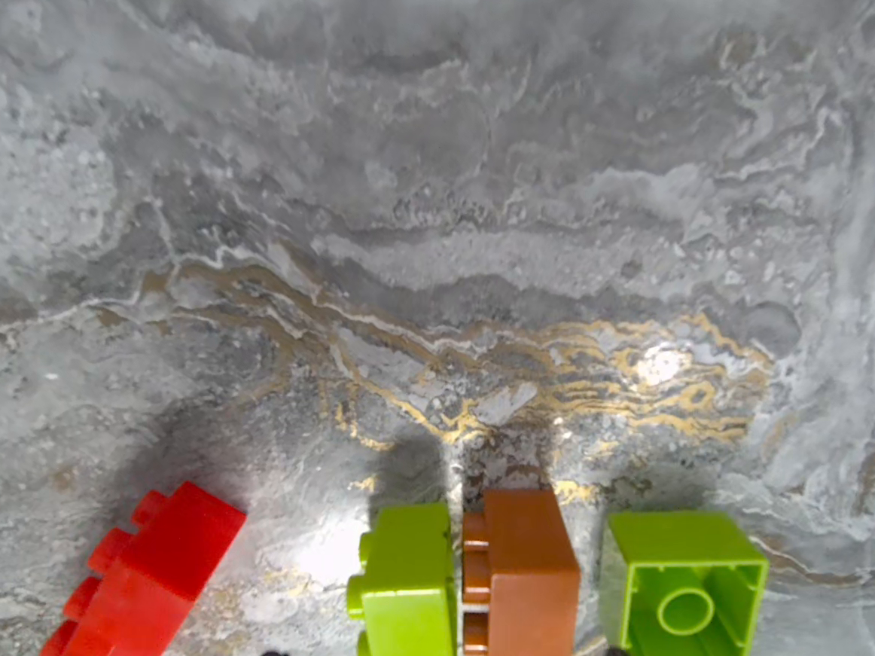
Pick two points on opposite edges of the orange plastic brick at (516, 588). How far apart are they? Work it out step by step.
True size ≈ 2.5 cm
Endpoints: (463, 588), (578, 588)
Size in the image = 578 - 463 = 115 px
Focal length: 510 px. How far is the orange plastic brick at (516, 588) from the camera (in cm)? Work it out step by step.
Depth = focal length * true size / size in the image = 510 * 2.5 / 115 = 11.1 cm
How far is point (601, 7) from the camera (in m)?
0.101
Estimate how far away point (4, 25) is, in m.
0.103
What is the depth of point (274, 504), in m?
0.140
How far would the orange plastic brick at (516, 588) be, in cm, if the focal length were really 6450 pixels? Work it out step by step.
Depth = focal length * true size / size in the image = 6450 * 2.5 / 115 = 140.2 cm
